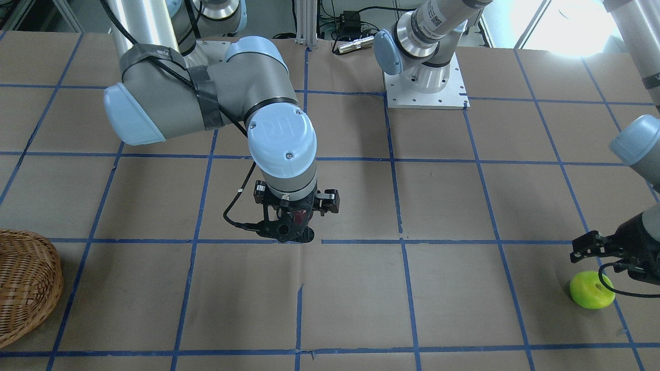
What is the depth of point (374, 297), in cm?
79.8
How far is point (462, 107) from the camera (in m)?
1.088
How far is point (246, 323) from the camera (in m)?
0.755
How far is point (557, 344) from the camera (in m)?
0.767
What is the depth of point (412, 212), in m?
0.905
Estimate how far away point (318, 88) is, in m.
1.101
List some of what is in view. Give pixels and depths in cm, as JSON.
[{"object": "black power adapter", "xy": [348, 23], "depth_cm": 228.6}]
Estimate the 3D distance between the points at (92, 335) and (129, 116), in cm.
55.6
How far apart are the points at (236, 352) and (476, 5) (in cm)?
82.5
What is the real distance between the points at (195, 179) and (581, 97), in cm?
119.6
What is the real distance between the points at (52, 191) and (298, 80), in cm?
71.2
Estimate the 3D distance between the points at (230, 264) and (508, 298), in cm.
63.3
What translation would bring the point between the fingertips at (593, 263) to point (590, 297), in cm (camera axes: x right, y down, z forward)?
0.2, 7.5, 1.3
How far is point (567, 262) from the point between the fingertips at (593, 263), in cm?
11.7
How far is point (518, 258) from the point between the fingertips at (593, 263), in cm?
14.9
